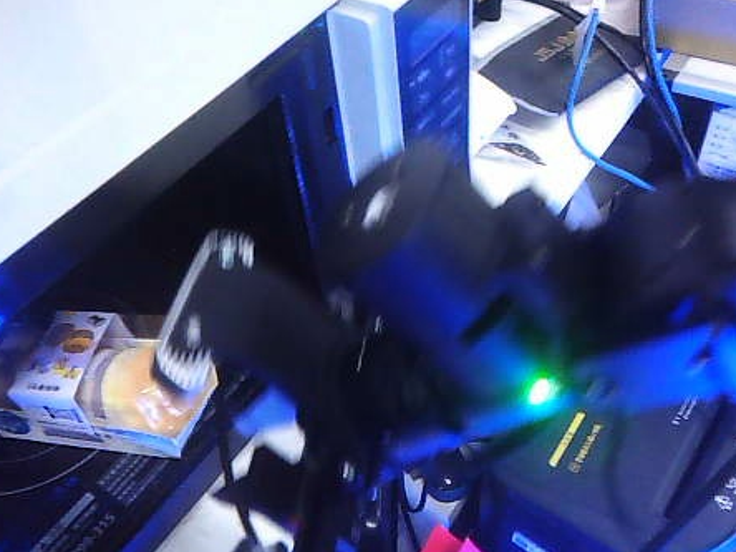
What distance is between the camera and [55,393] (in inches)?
16.74

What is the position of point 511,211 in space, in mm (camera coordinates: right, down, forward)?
(50, -23, 266)

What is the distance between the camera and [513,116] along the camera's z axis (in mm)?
713

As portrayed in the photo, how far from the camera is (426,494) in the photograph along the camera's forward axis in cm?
90.5

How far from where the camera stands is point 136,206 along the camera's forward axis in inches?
12.58

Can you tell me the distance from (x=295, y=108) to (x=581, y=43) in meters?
0.398

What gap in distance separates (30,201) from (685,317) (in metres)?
0.243

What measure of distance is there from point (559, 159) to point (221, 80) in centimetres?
41.8

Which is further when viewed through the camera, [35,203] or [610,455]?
[610,455]

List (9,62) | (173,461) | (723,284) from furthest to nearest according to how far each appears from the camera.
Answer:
(173,461) → (9,62) → (723,284)

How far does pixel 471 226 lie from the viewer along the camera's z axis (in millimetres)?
255

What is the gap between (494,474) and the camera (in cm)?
74.8

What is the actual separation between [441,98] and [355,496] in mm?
235

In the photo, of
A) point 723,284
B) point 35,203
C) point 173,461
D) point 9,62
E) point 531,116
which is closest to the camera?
point 723,284

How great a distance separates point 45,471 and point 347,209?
0.971 ft

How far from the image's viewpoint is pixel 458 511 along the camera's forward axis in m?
0.869

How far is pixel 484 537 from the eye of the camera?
836mm

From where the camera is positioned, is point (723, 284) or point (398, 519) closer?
point (723, 284)

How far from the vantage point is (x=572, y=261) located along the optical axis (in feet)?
0.876

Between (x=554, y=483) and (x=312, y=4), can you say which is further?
(x=554, y=483)

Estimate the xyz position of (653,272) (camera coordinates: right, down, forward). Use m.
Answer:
(0.092, -0.001, 0.248)

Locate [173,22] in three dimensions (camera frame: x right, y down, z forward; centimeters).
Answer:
(-9.7, -12.7, 36.9)

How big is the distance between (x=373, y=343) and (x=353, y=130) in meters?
0.156
